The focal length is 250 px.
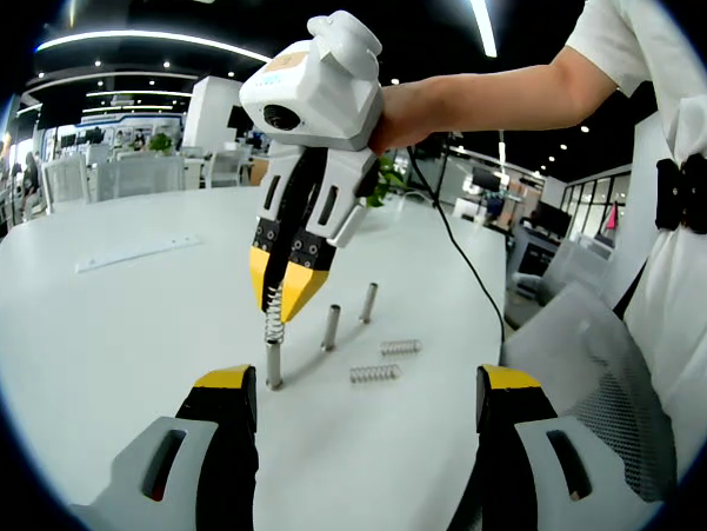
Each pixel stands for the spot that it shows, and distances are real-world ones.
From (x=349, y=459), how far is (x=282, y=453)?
0.055 metres

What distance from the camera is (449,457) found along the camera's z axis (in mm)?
166

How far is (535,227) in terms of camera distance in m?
2.740

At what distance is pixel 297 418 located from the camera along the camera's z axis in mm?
188

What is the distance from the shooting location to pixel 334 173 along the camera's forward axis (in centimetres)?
15.1

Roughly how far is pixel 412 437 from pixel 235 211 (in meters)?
0.751

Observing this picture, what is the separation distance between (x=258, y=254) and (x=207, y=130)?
5667 mm

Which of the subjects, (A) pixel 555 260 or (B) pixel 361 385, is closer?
(B) pixel 361 385

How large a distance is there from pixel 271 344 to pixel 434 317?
0.953ft

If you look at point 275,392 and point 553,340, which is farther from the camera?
point 553,340

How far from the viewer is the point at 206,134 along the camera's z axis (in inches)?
160.04

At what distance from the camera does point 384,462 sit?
0.161 m

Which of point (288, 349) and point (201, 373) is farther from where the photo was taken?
point (288, 349)

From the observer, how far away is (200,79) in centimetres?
362.7

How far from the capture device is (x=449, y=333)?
0.356 m

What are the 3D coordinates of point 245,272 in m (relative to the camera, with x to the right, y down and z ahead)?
(-0.184, 0.012, 0.397)

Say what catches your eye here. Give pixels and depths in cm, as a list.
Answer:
- pin [275, 366]: 19.9 cm

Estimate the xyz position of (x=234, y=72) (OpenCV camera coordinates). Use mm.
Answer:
(-2688, -4262, 3827)
